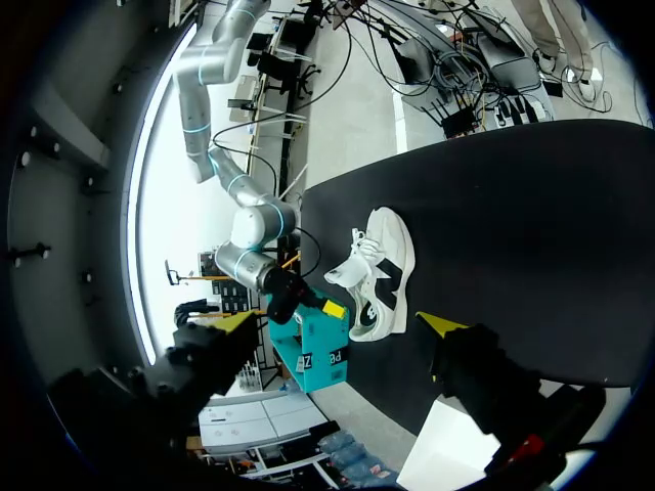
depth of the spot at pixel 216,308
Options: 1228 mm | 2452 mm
2452 mm
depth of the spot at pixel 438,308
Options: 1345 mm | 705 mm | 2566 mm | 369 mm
369 mm
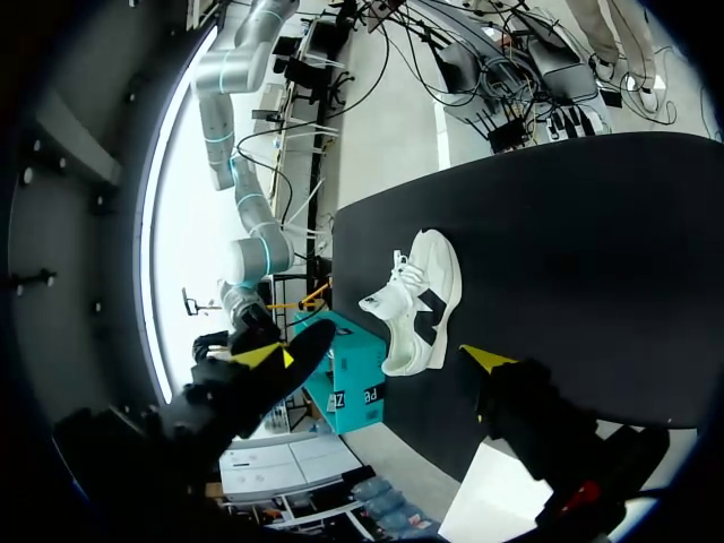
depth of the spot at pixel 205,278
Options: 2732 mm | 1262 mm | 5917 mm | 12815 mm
2732 mm
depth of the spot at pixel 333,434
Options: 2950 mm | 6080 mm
2950 mm
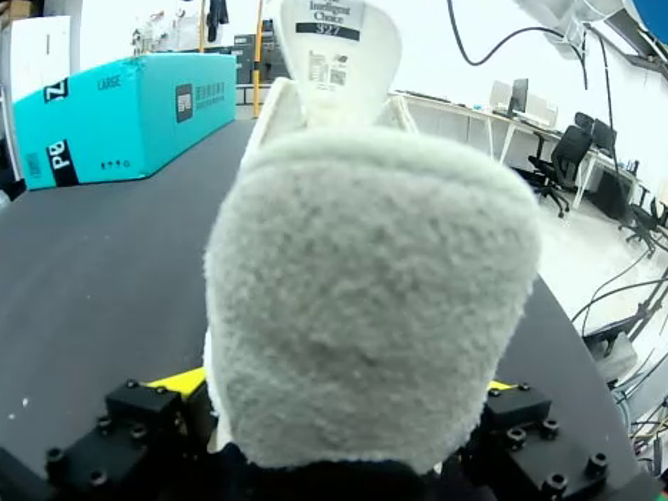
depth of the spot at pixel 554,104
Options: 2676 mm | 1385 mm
2676 mm
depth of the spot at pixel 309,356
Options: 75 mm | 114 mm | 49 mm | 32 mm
49 mm
